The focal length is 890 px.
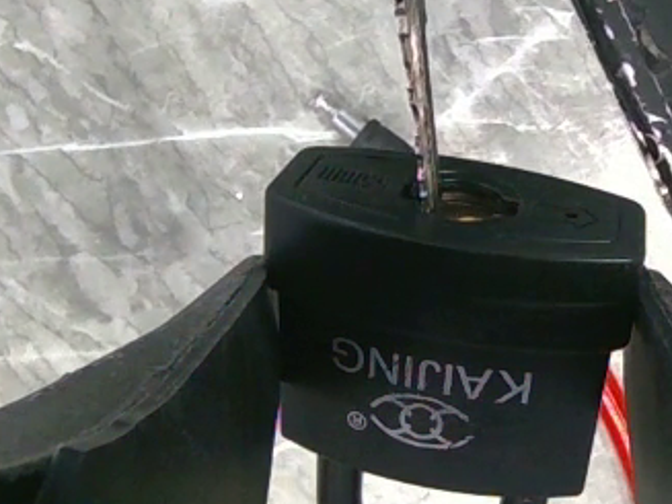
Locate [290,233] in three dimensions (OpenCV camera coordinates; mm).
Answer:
(-6, -3, 134)

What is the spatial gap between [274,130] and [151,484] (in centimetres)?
26.2

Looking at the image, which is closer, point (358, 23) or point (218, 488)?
point (218, 488)

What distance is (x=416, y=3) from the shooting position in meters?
0.121

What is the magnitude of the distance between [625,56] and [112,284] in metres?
0.214

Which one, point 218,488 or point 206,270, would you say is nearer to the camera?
point 218,488

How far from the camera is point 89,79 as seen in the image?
342mm

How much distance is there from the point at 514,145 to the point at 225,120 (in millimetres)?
110

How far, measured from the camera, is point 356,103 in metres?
0.339

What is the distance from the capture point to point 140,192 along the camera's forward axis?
1.134 feet

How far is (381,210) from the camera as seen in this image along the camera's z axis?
0.429 feet

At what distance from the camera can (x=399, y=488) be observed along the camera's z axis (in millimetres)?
353

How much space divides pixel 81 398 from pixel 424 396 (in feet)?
0.185

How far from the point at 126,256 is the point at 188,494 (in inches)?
10.16

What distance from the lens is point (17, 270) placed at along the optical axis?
35.0cm

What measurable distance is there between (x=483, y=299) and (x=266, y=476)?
3.9 centimetres

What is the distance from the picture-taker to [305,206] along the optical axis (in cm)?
13.2

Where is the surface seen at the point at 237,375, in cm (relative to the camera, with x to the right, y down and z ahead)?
(-1.1, 1.5, 11.4)

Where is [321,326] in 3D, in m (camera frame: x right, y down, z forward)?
(-0.002, 0.011, 0.139)

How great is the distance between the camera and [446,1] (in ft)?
1.095
